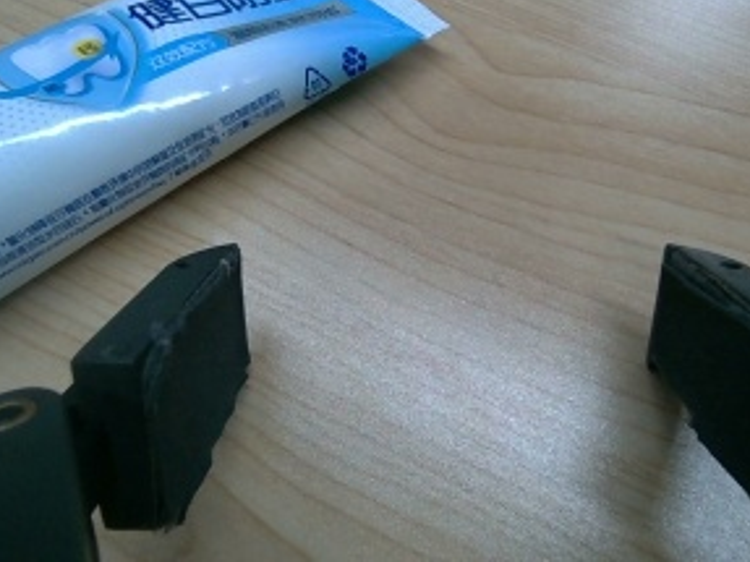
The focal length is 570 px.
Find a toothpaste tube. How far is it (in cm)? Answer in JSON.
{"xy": [16, 152], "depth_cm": 9.6}
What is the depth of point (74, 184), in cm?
10.0
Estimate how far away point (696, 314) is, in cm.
7.8
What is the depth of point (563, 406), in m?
0.10
